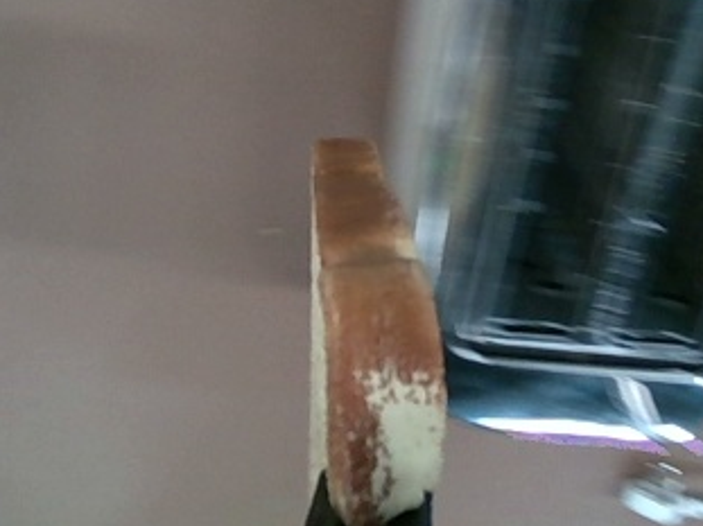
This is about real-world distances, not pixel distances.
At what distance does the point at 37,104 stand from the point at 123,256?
0.100 metres

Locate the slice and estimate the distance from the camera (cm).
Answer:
(371, 337), 14.0 cm

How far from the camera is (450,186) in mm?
312

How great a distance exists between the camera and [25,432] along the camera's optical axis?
23.34 inches

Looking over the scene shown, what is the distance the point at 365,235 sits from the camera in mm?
170

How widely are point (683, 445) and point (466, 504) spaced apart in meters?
0.160

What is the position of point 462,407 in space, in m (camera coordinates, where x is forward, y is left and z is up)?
(0.357, -0.046, -0.058)

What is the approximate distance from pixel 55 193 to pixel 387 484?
41.1cm

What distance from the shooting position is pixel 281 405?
1.918 ft

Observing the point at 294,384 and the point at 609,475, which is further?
the point at 609,475

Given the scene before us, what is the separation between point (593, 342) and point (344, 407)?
9.18 inches

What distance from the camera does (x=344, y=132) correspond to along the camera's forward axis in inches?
19.19

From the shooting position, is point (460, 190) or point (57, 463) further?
point (57, 463)

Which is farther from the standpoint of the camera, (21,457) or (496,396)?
(21,457)

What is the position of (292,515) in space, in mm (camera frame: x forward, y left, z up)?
(635, 40, -178)

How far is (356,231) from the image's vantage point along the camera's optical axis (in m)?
0.172

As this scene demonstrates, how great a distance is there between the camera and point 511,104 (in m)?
0.293

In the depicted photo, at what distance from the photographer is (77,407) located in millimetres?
583
